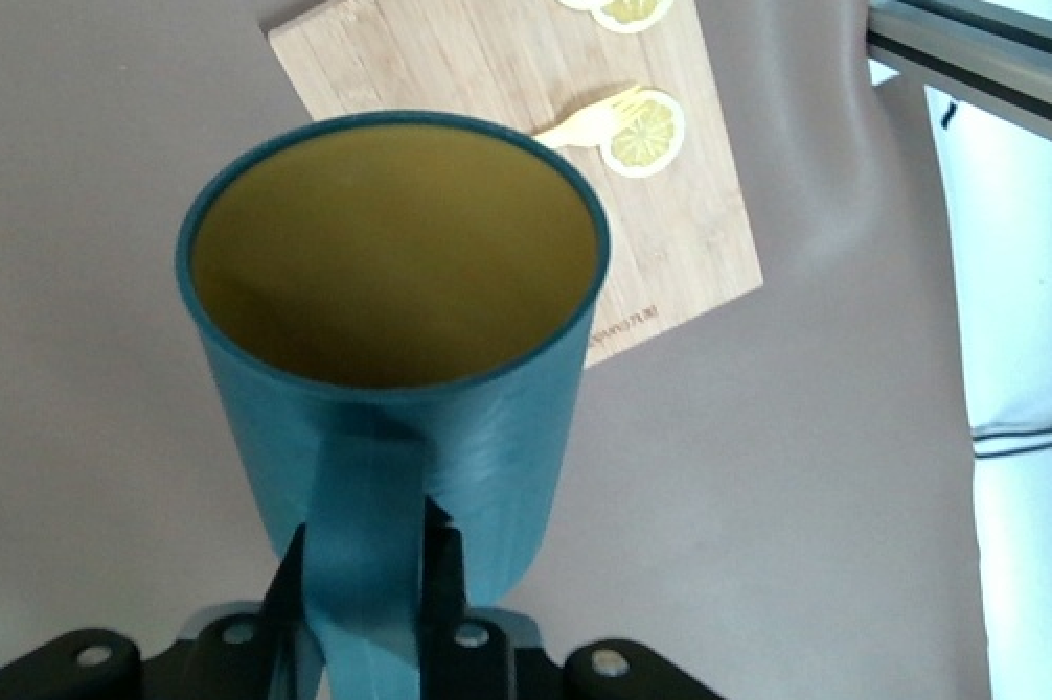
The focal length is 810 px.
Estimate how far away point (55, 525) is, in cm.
63.8
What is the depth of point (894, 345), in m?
0.695
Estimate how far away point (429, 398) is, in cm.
12.9
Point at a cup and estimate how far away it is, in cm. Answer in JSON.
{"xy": [394, 268], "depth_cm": 20.7}
